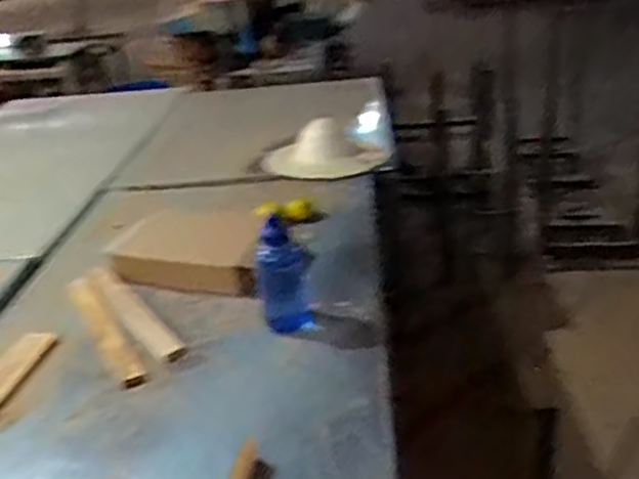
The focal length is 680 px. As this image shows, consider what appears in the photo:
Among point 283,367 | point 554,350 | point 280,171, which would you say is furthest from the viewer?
point 554,350

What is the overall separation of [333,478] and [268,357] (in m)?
0.391

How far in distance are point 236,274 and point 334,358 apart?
35.5 centimetres

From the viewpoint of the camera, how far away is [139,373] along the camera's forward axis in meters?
1.330

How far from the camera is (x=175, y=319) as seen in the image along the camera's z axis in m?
1.481

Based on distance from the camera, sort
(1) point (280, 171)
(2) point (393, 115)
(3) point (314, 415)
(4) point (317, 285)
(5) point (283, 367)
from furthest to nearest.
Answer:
1. (2) point (393, 115)
2. (1) point (280, 171)
3. (4) point (317, 285)
4. (5) point (283, 367)
5. (3) point (314, 415)

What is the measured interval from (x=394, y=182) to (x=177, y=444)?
1664mm

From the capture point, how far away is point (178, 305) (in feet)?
4.943

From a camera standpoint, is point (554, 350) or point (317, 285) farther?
point (554, 350)

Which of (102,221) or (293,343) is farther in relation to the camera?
(102,221)

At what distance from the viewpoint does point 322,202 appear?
2229 millimetres

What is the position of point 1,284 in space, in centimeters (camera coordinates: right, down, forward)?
(-77.4, 10.8, 164.3)

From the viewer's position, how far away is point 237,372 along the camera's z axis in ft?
4.247

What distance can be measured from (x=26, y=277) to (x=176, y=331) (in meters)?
0.566

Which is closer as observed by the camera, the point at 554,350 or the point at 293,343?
the point at 293,343

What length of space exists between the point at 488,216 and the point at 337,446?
5.785ft

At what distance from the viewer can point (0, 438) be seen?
1.229m

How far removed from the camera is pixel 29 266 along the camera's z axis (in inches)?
71.37

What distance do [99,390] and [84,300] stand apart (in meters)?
0.365

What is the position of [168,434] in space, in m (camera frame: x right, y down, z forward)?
(-0.263, 0.339, 1.176)

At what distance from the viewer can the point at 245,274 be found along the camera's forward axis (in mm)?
1536

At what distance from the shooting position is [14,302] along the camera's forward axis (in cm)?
164.2

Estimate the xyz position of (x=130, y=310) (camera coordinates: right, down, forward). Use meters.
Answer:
(-0.432, 0.163, 1.543)
